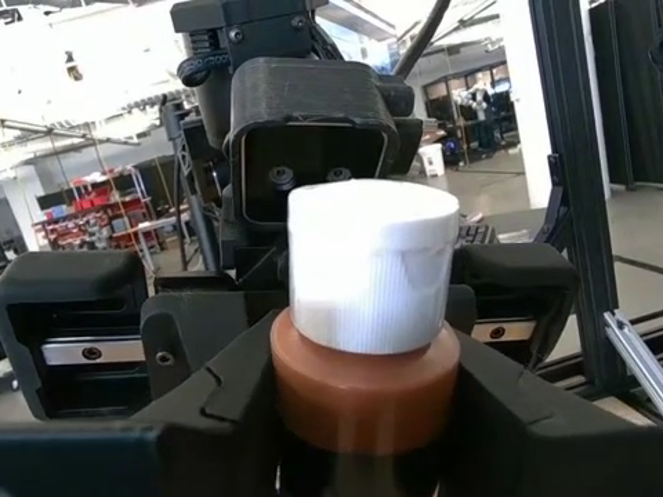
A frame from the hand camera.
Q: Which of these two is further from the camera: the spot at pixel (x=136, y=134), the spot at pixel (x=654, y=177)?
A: The spot at pixel (x=136, y=134)
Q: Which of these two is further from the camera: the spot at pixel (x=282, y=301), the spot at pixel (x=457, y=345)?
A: The spot at pixel (x=282, y=301)
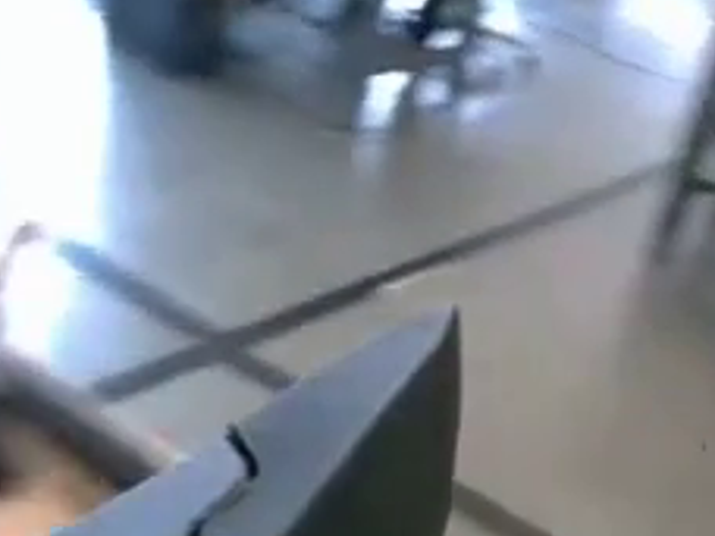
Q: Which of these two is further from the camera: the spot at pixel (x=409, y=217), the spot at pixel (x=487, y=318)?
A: The spot at pixel (x=409, y=217)
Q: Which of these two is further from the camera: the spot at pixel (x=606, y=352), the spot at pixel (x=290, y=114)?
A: The spot at pixel (x=290, y=114)
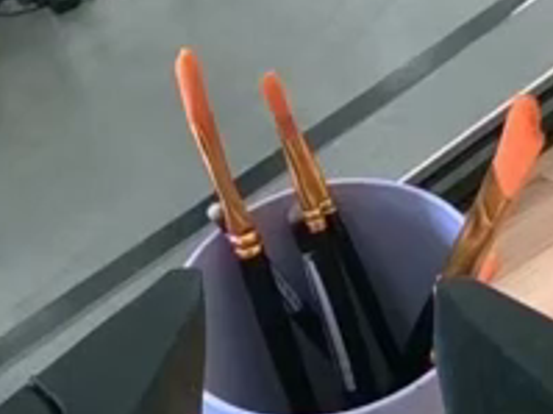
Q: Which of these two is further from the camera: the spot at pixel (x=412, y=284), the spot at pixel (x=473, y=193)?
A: The spot at pixel (x=473, y=193)
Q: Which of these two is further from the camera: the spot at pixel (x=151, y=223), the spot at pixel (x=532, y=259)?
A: The spot at pixel (x=151, y=223)
